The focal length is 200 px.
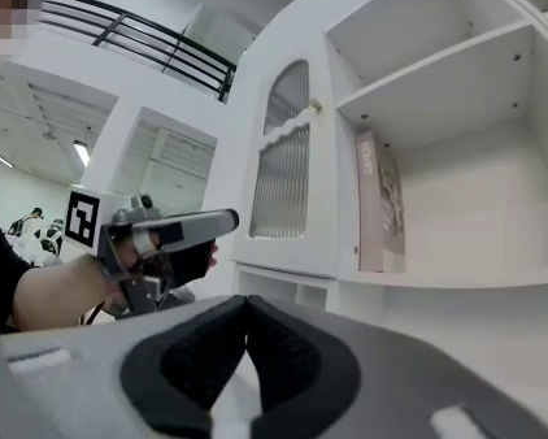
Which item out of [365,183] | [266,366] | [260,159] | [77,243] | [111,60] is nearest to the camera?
[266,366]

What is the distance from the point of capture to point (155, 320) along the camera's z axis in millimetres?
73

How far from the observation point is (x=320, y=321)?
8.5 cm

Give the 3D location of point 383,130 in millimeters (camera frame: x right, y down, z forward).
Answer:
(260, -199, 404)

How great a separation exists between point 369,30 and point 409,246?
60.1 centimetres

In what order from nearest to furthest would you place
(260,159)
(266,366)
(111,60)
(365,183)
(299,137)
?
(266,366) → (365,183) → (299,137) → (260,159) → (111,60)

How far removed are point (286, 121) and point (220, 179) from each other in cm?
111.4

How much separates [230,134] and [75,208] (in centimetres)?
159.0

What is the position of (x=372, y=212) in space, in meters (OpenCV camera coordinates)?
(0.180, -0.011, 0.348)

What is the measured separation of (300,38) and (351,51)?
0.862 metres

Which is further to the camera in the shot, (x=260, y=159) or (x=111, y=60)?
(x=111, y=60)

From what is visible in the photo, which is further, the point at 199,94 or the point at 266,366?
the point at 199,94

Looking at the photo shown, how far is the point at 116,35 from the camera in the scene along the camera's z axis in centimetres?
121.4

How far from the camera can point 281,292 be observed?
584 mm

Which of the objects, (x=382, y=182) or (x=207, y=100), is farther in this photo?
(x=207, y=100)

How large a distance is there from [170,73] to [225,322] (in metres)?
2.705

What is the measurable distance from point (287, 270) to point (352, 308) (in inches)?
5.19

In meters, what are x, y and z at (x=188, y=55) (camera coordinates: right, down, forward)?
(-1.041, -2.092, 1.843)

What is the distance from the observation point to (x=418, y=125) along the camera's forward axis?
0.367 meters

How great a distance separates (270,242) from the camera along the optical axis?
41.1 centimetres

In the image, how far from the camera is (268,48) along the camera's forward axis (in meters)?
1.419

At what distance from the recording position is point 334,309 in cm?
29.2

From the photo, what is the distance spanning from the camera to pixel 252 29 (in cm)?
264.5
